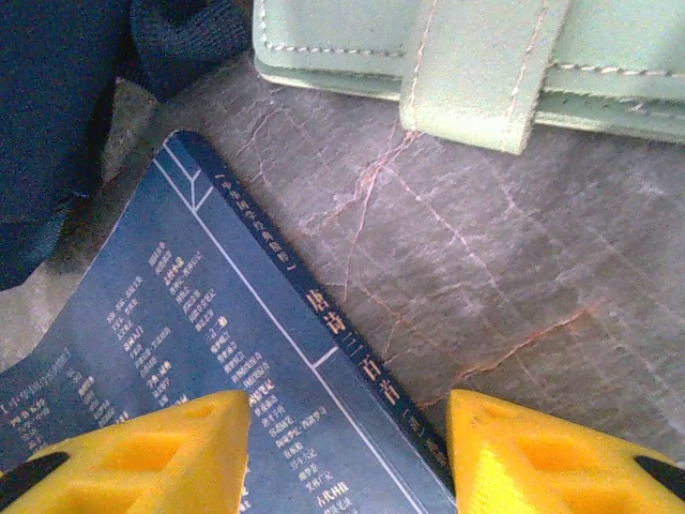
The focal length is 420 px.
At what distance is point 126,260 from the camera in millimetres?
122

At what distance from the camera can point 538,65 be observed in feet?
0.199

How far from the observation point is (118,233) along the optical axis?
0.402 ft

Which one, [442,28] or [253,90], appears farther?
[253,90]

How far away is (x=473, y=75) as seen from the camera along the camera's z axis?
66 mm

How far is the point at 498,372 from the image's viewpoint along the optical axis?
0.087 metres

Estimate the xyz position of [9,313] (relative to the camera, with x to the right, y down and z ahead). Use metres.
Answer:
(-0.146, 0.026, 0.179)

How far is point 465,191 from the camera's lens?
0.085 metres

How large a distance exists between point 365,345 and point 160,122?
88mm

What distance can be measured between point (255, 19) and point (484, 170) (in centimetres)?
5.8

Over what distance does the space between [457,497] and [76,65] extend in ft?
0.376

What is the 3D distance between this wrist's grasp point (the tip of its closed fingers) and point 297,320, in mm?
23

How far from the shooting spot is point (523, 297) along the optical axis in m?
0.083

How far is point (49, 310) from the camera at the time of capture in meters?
0.164

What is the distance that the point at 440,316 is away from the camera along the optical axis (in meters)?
0.091

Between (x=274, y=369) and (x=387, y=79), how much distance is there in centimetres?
7.0

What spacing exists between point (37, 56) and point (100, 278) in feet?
0.238

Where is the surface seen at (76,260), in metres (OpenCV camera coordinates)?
(-0.099, 0.003, 0.151)

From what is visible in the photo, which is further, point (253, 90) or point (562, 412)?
point (253, 90)

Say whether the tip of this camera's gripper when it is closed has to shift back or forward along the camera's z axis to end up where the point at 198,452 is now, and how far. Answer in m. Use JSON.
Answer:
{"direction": "back", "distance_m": 0.028}

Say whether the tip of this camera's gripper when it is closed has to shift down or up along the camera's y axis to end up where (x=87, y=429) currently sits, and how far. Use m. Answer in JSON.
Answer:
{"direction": "down", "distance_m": 0.024}

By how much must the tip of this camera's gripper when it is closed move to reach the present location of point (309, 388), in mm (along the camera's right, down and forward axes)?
(-9, -4, 4)

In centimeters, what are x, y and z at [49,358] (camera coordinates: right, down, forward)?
(-10.5, 3.7, 14.6)
